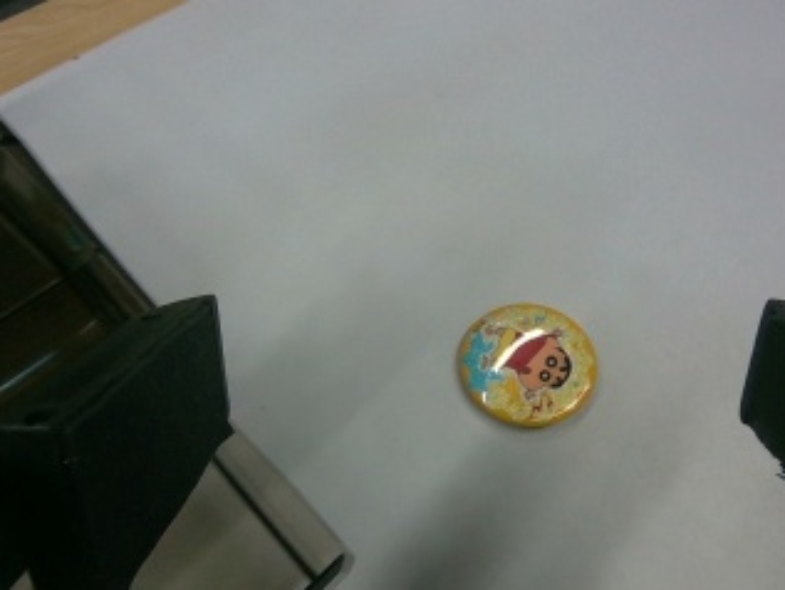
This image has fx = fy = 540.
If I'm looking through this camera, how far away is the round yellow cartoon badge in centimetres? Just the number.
17.5
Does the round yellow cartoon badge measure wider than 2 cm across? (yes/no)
yes
